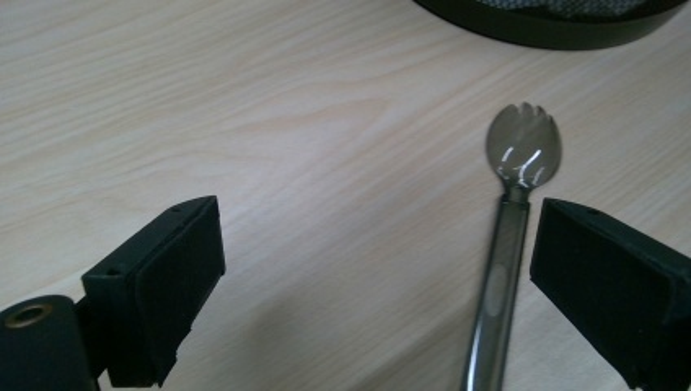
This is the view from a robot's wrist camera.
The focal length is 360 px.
**Estimate how far the point at [455, 251] lies from the point at [299, 334] in the physical scene.**
The actual distance between the point at [299, 334] and the point at [455, 251] is close to 2.4 in.

**I want to know how far the point at [466, 352] is from the point at [515, 289].**
The straight-line distance between the point at [466, 352] and the point at [515, 289] is 1.1 in.

**How far from the point at [563, 222] is the point at [57, 206]?**
Measured in 3D, the distance from the point at [57, 206] to the point at [563, 222] is 6.6 in.

**How much more depth does the point at [22, 298] have than the point at [563, 222]?**
With the point at [563, 222] set to zero depth, the point at [22, 298] sits at 1.4 in.

**When you look at this photo, can you tell me which of the two, the point at [466, 352] or the point at [57, 206], is positioned farther away from the camera that took it?**
Comparing the point at [466, 352] with the point at [57, 206], the object at greater depth is the point at [57, 206].

